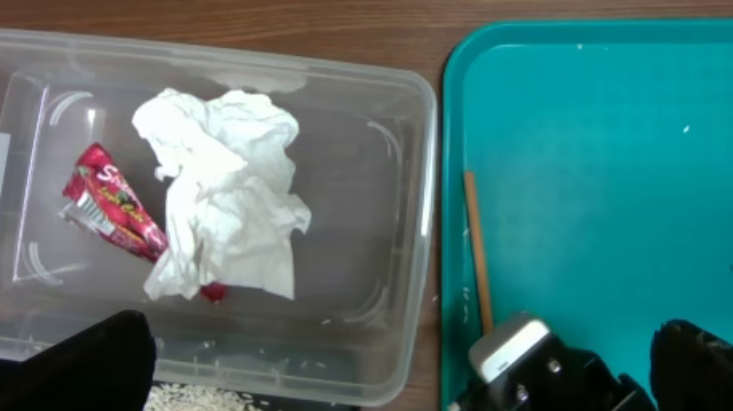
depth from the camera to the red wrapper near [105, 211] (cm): 35.3
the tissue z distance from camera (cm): 35.0
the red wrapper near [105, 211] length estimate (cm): 7.2
